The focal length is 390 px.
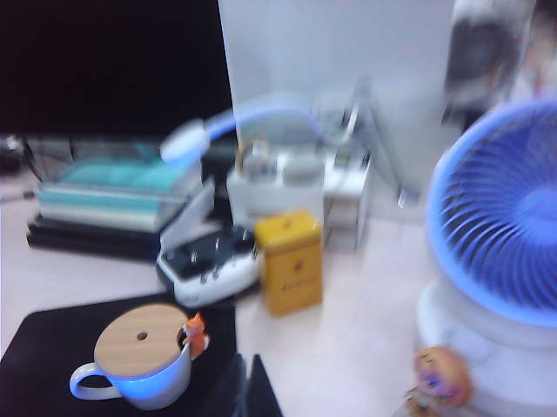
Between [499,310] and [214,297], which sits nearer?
[499,310]

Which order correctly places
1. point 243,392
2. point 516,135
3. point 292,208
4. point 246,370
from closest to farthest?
point 243,392 < point 516,135 < point 246,370 < point 292,208

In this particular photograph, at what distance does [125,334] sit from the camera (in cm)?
45.3

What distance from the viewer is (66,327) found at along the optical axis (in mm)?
577

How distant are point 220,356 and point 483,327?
32.2 cm

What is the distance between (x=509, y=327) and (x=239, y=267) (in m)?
0.35

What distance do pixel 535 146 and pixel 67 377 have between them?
1.904ft

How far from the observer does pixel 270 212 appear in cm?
69.9

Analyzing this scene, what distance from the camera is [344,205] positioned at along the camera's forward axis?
0.65 meters

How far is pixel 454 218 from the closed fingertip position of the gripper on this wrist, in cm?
32.9

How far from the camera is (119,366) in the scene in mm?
418

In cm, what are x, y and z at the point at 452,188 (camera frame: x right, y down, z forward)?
(15.6, -1.8, 36.8)

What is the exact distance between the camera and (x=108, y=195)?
27.98 inches

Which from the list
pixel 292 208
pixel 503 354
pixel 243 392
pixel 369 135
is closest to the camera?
pixel 243 392

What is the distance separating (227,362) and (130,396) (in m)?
0.12

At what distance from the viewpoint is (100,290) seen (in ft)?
2.12

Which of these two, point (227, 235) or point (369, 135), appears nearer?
point (227, 235)

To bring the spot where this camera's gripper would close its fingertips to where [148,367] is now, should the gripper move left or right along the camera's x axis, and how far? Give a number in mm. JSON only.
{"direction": "left", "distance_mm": 132}

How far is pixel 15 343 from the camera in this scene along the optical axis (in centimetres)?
55.7

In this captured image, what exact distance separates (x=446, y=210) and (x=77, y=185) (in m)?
0.66

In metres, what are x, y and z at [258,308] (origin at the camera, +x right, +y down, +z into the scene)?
(-0.038, 0.152, 0.591)

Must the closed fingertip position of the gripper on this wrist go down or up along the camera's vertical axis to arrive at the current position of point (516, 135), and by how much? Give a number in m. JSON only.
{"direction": "up", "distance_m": 0.097}

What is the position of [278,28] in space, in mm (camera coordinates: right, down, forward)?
(-10, -344, 763)

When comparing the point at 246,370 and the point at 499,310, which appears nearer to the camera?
the point at 499,310

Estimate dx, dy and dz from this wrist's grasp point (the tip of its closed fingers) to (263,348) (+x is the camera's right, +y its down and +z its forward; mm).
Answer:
(-18, 152, 433)

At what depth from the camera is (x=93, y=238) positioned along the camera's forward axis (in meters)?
0.72

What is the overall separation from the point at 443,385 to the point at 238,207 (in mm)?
442
